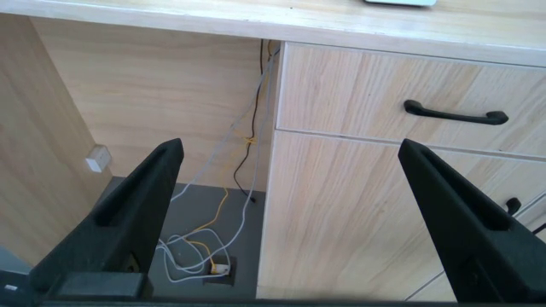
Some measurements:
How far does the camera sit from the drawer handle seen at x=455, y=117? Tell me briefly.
About 31.4 cm from the camera.
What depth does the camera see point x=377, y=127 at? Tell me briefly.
Roughly 35.5 cm from the viewpoint.
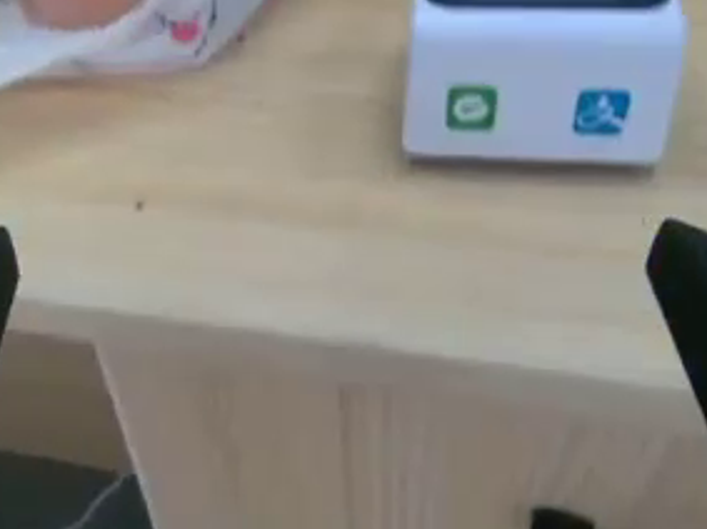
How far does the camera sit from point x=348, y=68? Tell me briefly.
About 38.9 cm from the camera.
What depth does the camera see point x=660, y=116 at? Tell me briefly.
Roughly 29.9 cm from the viewpoint.
